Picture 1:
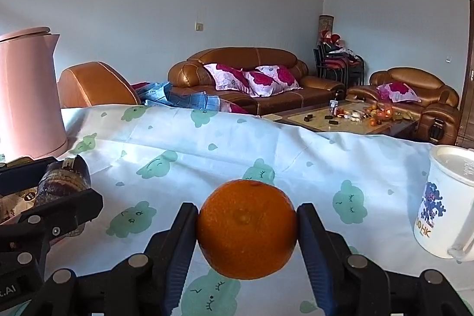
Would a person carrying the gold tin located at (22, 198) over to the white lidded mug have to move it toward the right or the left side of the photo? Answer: right
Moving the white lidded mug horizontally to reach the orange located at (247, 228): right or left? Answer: left
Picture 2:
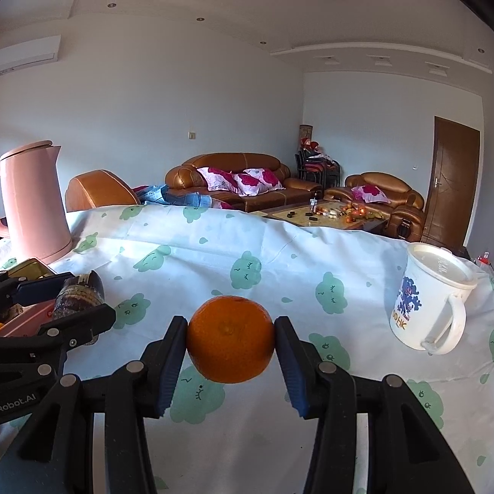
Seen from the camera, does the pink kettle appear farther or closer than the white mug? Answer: farther
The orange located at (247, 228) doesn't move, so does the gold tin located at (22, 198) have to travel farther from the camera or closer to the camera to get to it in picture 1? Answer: closer
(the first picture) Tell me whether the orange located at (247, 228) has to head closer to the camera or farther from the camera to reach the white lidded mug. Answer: farther
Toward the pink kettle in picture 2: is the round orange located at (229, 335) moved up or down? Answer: up
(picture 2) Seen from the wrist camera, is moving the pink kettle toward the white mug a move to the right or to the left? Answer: right
